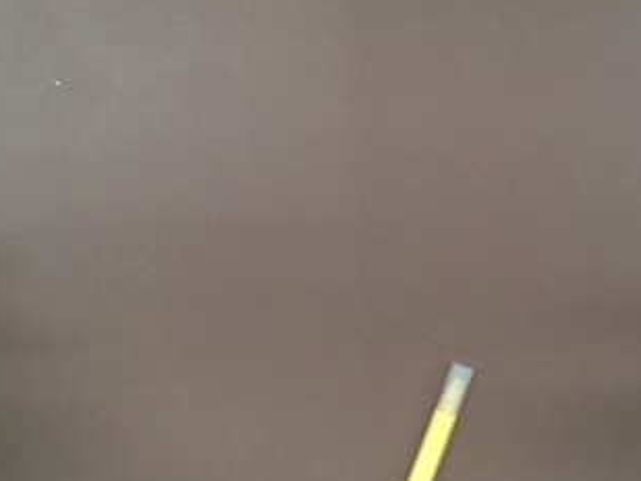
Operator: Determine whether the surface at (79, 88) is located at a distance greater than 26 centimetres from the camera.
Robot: Yes
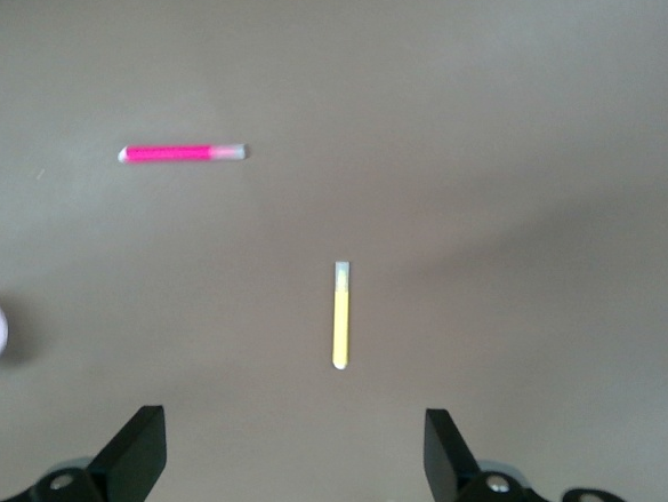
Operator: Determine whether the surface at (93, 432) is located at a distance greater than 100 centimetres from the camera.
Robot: No
